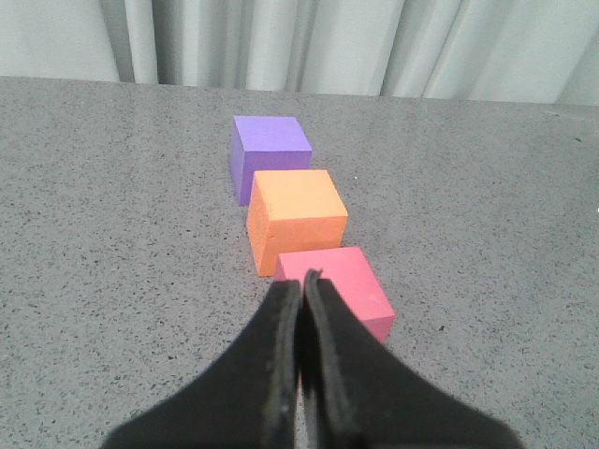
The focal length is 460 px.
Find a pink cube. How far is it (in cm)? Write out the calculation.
Pixel: (343, 266)
Opposite edges: (297, 252), (391, 307)
Apparent size = sqrt((391 - 297)^2 + (307 - 252)^2) = 109 px
True size: about 6.8 cm
Depth = focal length * true size / apparent size = 460 * 6.8 / 109 = 28.7 cm
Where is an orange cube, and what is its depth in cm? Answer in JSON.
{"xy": [296, 214], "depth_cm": 32.8}
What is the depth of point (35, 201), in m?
0.383
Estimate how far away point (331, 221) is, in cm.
33.6
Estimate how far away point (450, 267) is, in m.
0.399
